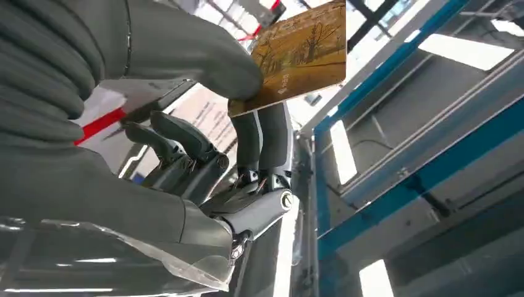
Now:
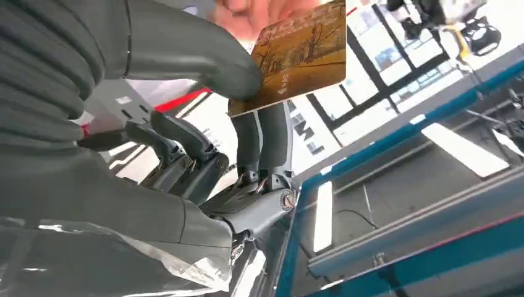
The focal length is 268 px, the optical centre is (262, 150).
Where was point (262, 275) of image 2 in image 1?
[301, 216]
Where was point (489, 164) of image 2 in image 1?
[492, 55]
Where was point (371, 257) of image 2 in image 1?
[397, 173]
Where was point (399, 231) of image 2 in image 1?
[418, 142]
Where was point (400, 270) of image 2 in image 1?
[423, 175]
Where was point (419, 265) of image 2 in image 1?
[443, 165]
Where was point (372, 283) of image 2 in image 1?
[403, 194]
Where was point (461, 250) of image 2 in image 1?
[479, 141]
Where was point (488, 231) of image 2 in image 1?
[502, 116]
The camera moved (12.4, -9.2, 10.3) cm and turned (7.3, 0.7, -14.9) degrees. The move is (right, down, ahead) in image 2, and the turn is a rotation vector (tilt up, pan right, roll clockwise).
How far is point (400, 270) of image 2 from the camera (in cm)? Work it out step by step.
Match in image 1: (423, 175)
Lens distortion: small
With the camera's turn undone = (423, 175) rotated by (-7.3, -0.7, 14.9) degrees = (407, 251)
Disparity in y = 251 - 270 = -19 px
Pixels from centre = 251 - 150 = 101 px
Depth = (focal length * move down - pixels from centre * move ahead) / disparity = (268 * (-9.2) - 101 * 10.3) / (-19) = (-2465.6 - 1040.3) / (-19) = -3505.9 / (-19) = 184.5 cm
